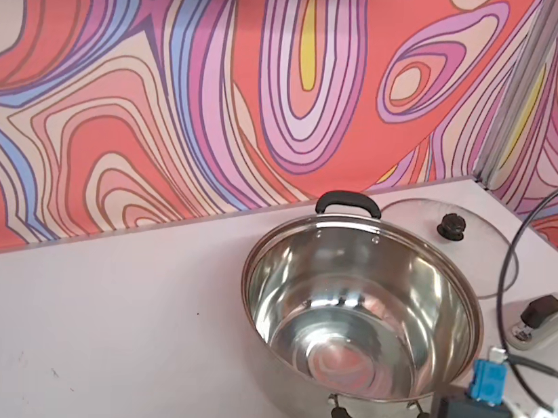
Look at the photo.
| pixel (x=209, y=82) vs pixel (x=83, y=331) farther | Pixel (x=209, y=82) |
| d(pixel (x=209, y=82), pixel (x=173, y=382)) | 0.389 m |
| pixel (x=114, y=205) vs pixel (x=173, y=382) closest | Pixel (x=173, y=382) |
